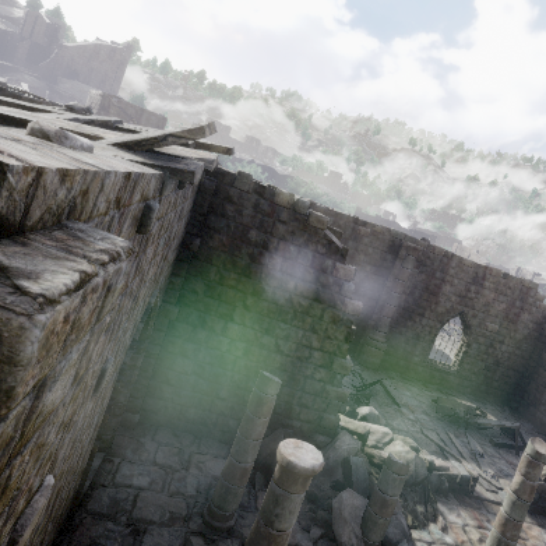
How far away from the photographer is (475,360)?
23.4 m

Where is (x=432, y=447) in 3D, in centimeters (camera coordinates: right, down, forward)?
(592, 635, 1639)

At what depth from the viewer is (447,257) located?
2202cm

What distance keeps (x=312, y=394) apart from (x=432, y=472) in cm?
462

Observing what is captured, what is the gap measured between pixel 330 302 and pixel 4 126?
8.15 meters

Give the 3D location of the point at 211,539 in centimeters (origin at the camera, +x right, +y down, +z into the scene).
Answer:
(-111, 526, 978)

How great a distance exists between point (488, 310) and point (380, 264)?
21.8ft

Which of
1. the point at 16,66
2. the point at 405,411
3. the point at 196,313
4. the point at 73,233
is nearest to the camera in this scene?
the point at 73,233

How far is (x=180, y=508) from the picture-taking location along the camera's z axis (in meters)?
10.3

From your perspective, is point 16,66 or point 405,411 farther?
point 16,66

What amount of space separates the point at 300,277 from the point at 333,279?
2.88ft

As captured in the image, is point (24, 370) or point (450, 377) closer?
point (24, 370)

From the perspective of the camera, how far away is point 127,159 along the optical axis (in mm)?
5925

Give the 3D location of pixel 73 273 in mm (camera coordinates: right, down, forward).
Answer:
(-756, -11, 1875)

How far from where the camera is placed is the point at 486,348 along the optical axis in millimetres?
23323

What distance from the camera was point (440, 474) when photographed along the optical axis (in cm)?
1374

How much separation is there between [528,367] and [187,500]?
67.4ft

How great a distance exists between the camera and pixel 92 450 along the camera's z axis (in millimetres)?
9016

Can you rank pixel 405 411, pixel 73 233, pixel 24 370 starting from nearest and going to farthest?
pixel 24 370
pixel 73 233
pixel 405 411

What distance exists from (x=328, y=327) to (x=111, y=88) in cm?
8287

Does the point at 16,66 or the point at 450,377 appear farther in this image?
the point at 16,66

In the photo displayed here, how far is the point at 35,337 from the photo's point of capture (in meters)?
1.56

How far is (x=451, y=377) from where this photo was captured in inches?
928
